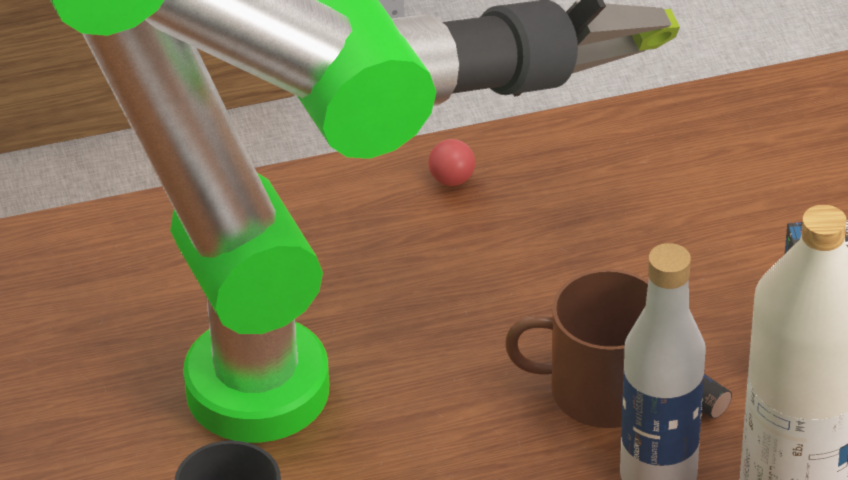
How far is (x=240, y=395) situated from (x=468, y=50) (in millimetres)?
355

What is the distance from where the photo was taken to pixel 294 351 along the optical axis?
2.33 meters

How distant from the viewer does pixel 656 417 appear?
2221 millimetres

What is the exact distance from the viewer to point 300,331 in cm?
237.6

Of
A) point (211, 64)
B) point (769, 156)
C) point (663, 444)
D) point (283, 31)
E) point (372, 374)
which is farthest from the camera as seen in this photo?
point (211, 64)

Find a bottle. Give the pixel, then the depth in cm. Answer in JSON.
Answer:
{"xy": [800, 359], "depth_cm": 209.3}

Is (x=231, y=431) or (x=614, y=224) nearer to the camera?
(x=231, y=431)

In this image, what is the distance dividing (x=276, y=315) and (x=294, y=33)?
27.9cm

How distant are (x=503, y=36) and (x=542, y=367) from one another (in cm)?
30.7

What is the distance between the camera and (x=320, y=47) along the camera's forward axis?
2076 millimetres

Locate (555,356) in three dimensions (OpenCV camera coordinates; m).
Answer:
(0.103, 0.091, 2.328)

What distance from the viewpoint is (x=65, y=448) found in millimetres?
2337

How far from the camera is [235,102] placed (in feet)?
12.75

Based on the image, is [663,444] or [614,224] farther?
[614,224]

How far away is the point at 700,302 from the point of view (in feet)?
8.00

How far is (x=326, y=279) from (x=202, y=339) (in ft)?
0.47

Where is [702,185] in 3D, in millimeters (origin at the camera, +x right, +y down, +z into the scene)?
(238, -47, 2541)

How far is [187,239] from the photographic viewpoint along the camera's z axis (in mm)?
2255

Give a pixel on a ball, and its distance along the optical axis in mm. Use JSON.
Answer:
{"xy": [451, 162], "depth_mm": 2519}
